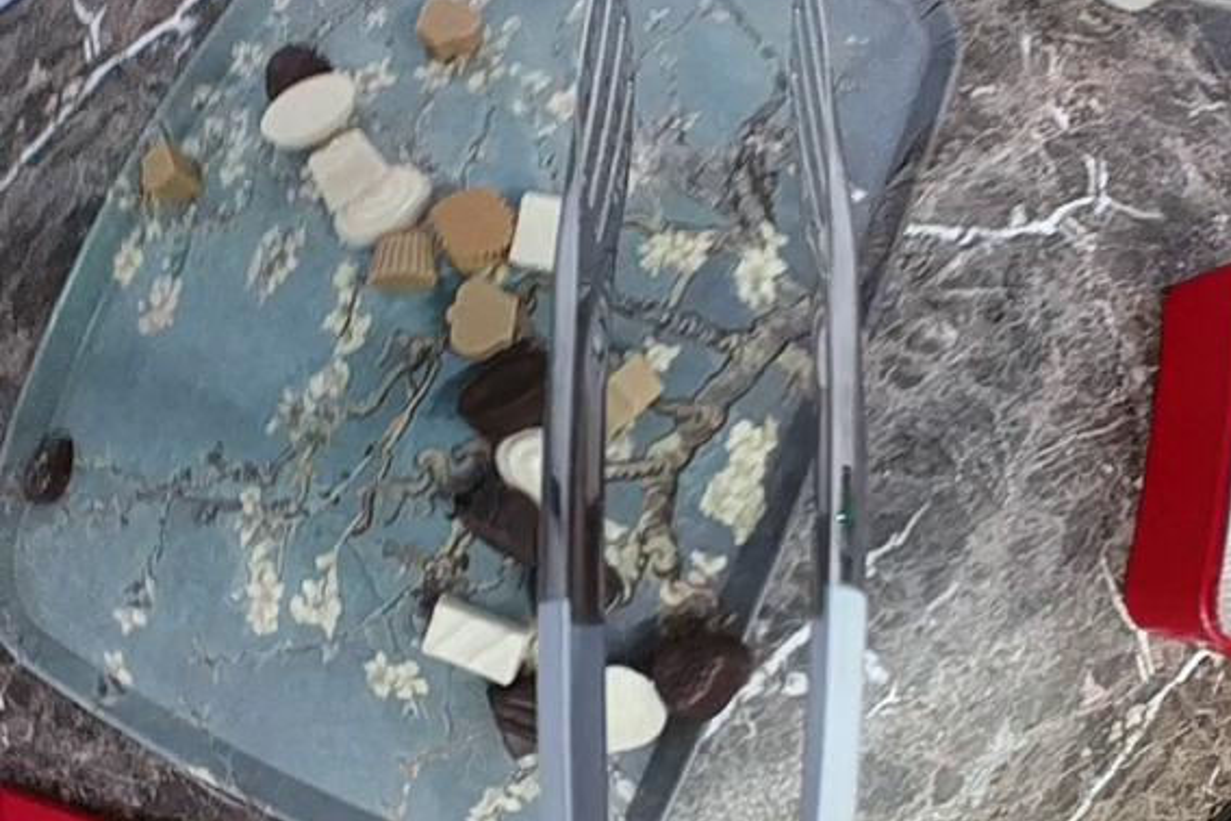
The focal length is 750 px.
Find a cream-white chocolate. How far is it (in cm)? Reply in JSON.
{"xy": [465, 635], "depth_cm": 24.4}
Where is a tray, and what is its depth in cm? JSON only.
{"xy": [252, 402], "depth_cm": 24.8}
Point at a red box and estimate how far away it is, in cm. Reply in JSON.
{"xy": [1184, 509], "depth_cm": 27.5}
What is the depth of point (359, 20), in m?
0.253
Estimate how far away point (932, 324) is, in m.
0.292
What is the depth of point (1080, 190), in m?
0.307
